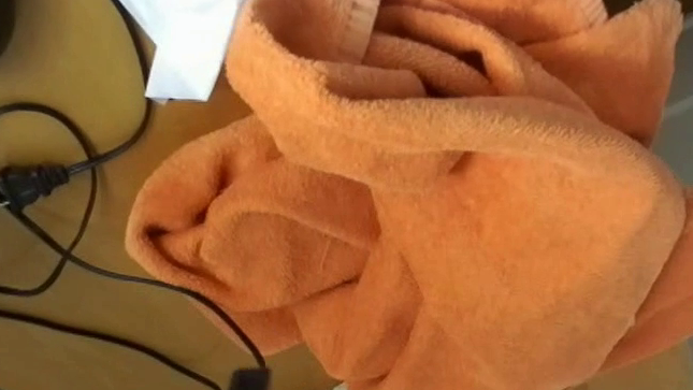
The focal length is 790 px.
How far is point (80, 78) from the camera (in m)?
0.427
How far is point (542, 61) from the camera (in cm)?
42.0
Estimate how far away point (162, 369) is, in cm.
62.5
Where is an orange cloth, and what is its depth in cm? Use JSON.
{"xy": [497, 235], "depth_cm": 41.7}
